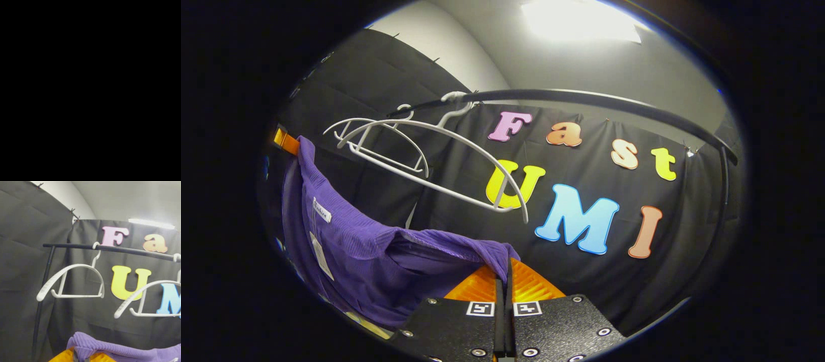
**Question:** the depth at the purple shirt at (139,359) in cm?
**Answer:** 12.0 cm

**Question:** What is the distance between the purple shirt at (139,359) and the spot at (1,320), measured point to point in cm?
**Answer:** 90.6 cm

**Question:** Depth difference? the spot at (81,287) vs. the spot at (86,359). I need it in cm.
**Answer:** 99.4 cm

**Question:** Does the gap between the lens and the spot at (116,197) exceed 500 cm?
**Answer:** no

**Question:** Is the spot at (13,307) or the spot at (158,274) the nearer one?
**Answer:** the spot at (13,307)

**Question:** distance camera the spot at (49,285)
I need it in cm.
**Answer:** 21.3 cm

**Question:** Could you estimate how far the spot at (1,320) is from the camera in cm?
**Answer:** 64.4 cm

